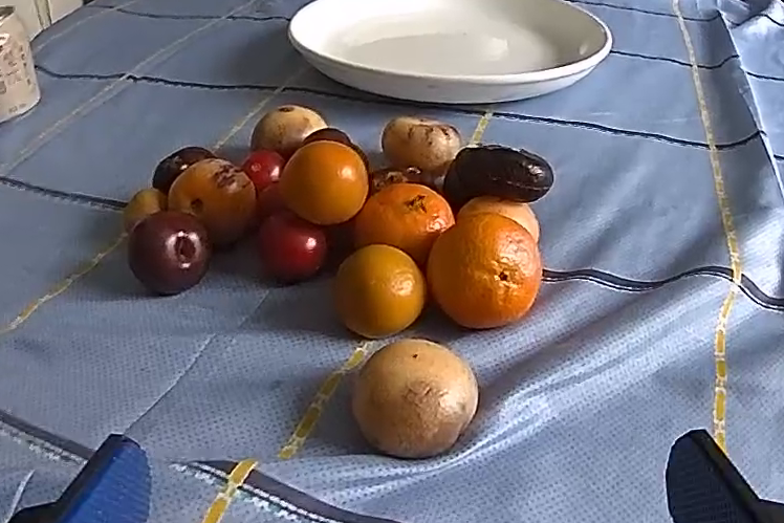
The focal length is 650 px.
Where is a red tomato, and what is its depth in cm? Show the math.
Position in the image: (292, 245)
Endpoints: (258, 233), (320, 265)
Size in pixels = sqrt((320 - 258)^2 + (265 - 233)^2) = 70 px
True size: about 3.2 cm
Distance from the camera = focal length * true size / size in pixels = 650 * 3.2 / 70 = 29.7 cm
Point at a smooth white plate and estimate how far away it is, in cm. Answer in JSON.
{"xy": [404, 42], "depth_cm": 51.6}
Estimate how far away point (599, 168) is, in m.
0.361
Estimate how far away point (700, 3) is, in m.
0.660
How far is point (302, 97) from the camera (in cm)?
43.8
